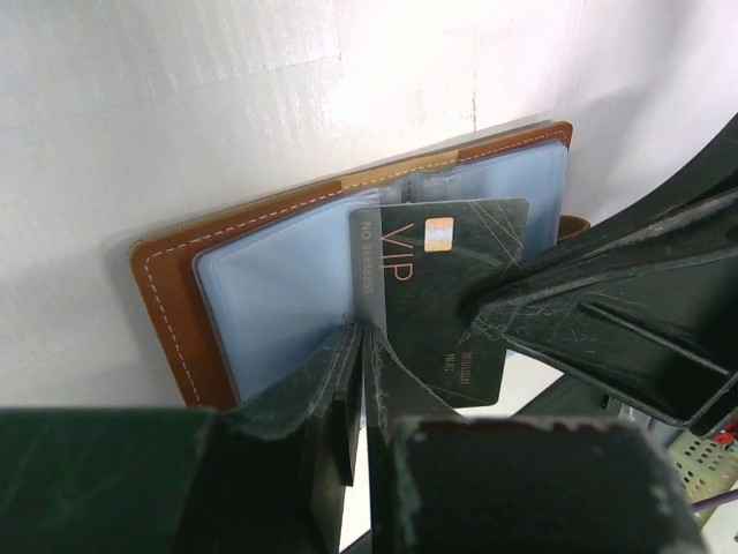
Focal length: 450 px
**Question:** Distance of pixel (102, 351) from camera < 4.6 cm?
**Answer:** nope

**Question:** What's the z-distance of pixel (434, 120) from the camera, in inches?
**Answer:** 5.4 in

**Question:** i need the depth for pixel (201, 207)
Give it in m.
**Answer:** 0.107 m

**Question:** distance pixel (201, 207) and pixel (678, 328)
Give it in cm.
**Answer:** 14.9 cm

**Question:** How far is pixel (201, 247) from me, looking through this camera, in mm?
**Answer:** 106 mm

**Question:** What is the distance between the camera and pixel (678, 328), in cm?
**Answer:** 14.5 cm

